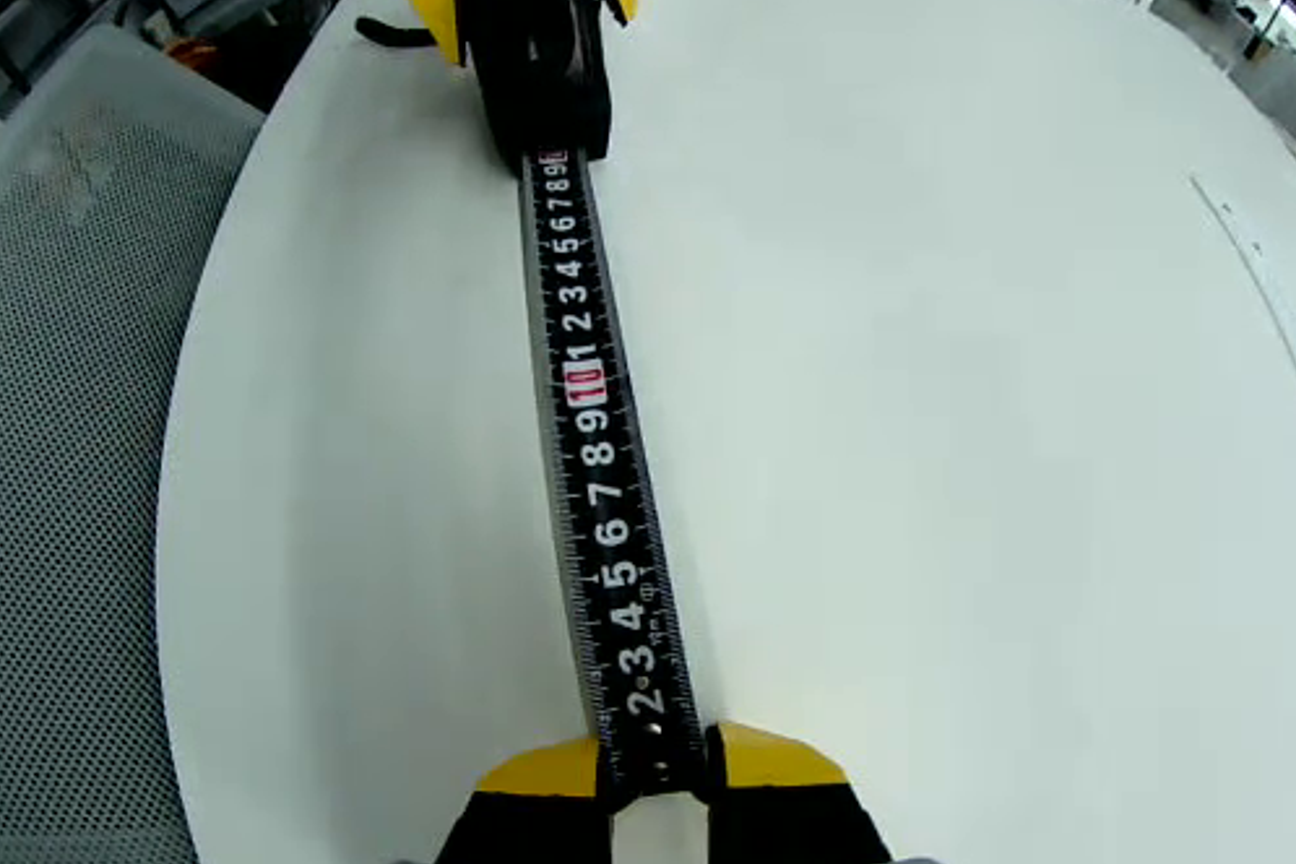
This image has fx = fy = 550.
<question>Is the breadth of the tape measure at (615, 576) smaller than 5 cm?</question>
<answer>yes</answer>
